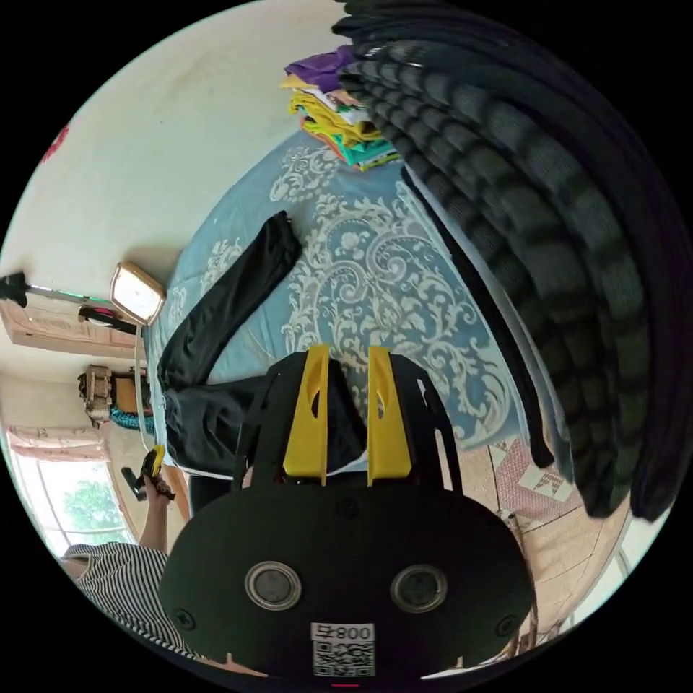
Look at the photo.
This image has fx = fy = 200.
Prompt: what's the real distance the spot at (237, 329) to the bedspread located at (375, 274)
Response: About 30.3 cm apart.

Prompt: What's the camera depth reading for the bedspread located at (375, 274)?
Response: Roughly 25.6 cm from the viewpoint.

Prompt: Is it the spot at (341, 302) or the spot at (476, 320) that's closer to the camera?
Response: The spot at (476, 320), it seems.

Prompt: When you look at this picture and think about how far things are from the camera, which would you say is nearer, the spot at (465, 410) or the spot at (237, 329)?
Response: I'd say the spot at (465, 410).

Prompt: Which is the far one, the spot at (369, 185) or the spot at (477, 497)?
Response: It would be the spot at (477, 497).

Prompt: I want to know how far the spot at (321, 223) is from the camera.
Response: Depth: 30.6 cm.

